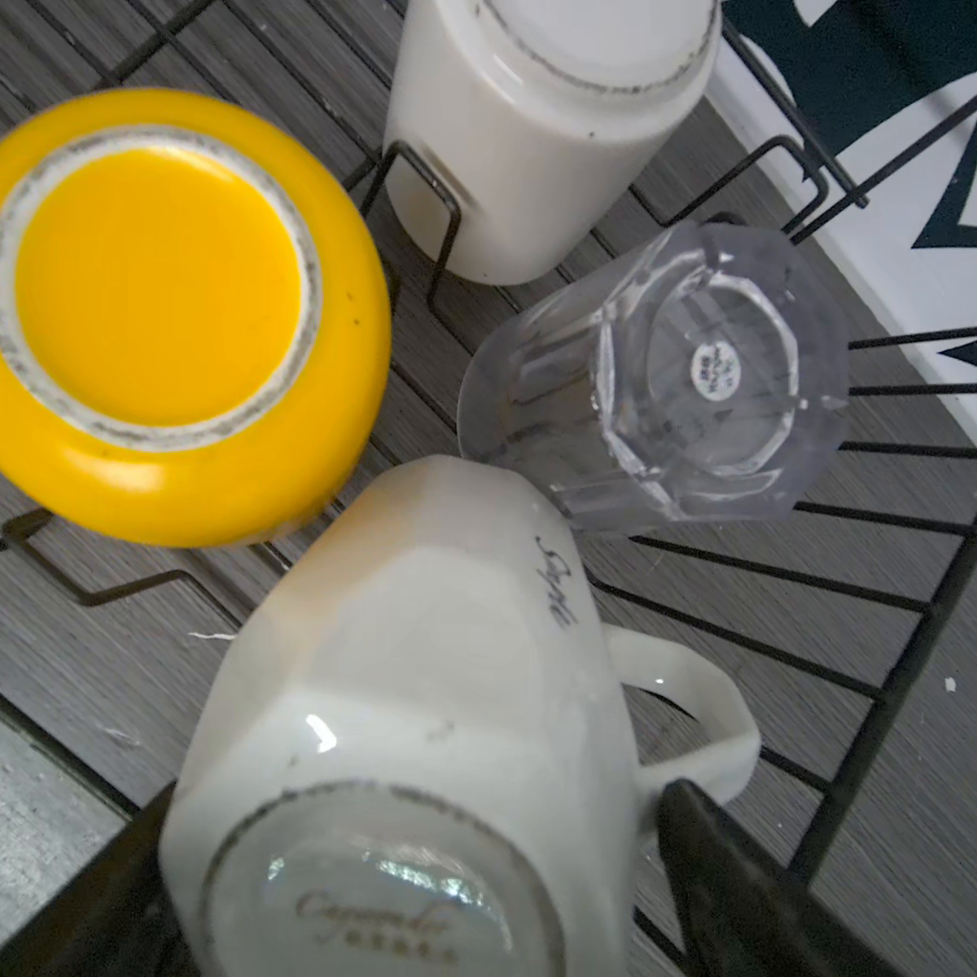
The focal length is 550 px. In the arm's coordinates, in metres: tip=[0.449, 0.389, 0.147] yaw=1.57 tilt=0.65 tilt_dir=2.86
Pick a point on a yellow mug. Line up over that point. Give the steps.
Yellow mug: at (159, 288)
Spot straight below the gripper: (441, 804)
Error right in the image ~ -0.048 m
Error up in the image ~ 0.078 m
Image right, in the arm's axes = (cos(yaw), sin(yaw)) = (cos(1.57), sin(1.57)) = (0.001, 1.000)
Image up, in the arm's axes = (-sin(yaw), cos(yaw)) = (-1.000, 0.001)
Move = error right * image right + error up * image up = -0.048 * (0.001, 1.000) + 0.078 * (-1.000, 0.001) = (-0.078, -0.048) m
Goal = tip + move = (0.449, 0.389) + (-0.078, -0.048) = (0.371, 0.341) m
Distance to move = sqrt((-0.078)**2 + (-0.048)**2) = 0.092 m
Lined up already (within 0.02 m)? 0.092 >= 0.02, so no
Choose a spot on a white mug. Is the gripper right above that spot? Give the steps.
White mug: at (531, 125)
Spot straight below the gripper: (441, 804)
Error right in the image ~ 0.023 m
Error up in the image ~ 0.137 m
Image right, in the arm's axes = (cos(yaw), sin(yaw)) = (cos(1.57), sin(1.57)) = (0.001, 1.000)
Image up, in the arm's axes = (-sin(yaw), cos(yaw)) = (-1.000, 0.001)
Move = error right * image right + error up * image up = 0.023 * (0.001, 1.000) + 0.137 * (-1.000, 0.001) = (-0.137, 0.023) m
Goal = tip + move = (0.449, 0.389) + (-0.137, 0.023) = (0.312, 0.412) m
Distance to move = sqrt((-0.137)**2 + 0.023**2) = 0.139 m
Lined up (within 0.02 m)? 0.139 >= 0.02, so no
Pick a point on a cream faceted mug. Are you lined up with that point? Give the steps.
Cream faceted mug: at (406, 676)
Spot straight below the gripper: (441, 804)
Error right in the image ~ -0.011 m
Error up in the image ~ 0.025 m
Image right, in the arm's axes = (cos(yaw), sin(yaw)) = (cos(1.57), sin(1.57)) = (0.001, 1.000)
Image up, in the arm's axes = (-sin(yaw), cos(yaw)) = (-1.000, 0.001)
Move = error right * image right + error up * image up = -0.011 * (0.001, 1.000) + 0.025 * (-1.000, 0.001) = (-0.025, -0.011) m
Goal = tip + move = (0.449, 0.389) + (-0.025, -0.011) = (0.424, 0.378) m
Distance to move = sqrt((-0.025)**2 + (-0.011)**2) = 0.027 m
Lined up (within 0.02 m)? 0.027 >= 0.02, so no
